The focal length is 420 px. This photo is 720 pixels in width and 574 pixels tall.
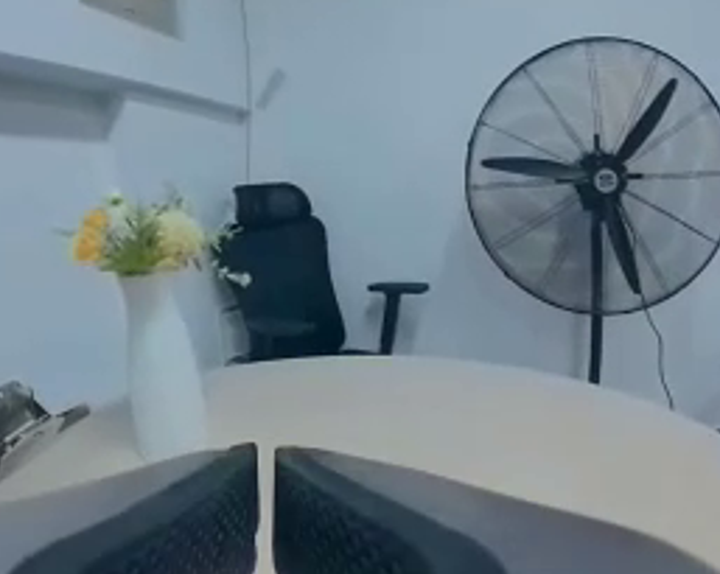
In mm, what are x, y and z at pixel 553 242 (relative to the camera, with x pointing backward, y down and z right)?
(-1328, -131, 616)

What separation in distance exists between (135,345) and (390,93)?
1505mm

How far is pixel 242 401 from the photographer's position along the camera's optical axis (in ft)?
2.223

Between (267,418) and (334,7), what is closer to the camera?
(267,418)

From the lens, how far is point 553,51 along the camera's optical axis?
111.5 cm

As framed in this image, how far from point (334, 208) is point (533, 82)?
0.941 meters

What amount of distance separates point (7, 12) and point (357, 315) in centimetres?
166.4

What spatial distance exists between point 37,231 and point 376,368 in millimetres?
960

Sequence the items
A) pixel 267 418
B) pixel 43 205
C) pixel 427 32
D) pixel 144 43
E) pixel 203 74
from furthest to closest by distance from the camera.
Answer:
1. pixel 427 32
2. pixel 203 74
3. pixel 144 43
4. pixel 43 205
5. pixel 267 418

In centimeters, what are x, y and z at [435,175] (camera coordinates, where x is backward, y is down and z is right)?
(-166.3, -43.9, 30.9)

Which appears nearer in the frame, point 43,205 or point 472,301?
point 43,205

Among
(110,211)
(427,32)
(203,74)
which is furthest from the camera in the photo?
(427,32)

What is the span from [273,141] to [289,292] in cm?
69.8

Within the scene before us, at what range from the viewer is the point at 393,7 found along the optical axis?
154.0cm

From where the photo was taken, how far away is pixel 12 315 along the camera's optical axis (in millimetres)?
869

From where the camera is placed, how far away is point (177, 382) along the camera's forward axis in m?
0.489

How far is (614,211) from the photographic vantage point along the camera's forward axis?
120.4cm

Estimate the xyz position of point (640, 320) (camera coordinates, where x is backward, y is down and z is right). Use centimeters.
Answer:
(-153.0, 14.4, 106.2)

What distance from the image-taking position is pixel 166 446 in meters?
0.495

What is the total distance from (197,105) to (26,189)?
2.438ft

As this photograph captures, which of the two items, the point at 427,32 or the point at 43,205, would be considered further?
the point at 427,32

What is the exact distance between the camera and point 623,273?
1262mm

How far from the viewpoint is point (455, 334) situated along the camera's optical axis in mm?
1781
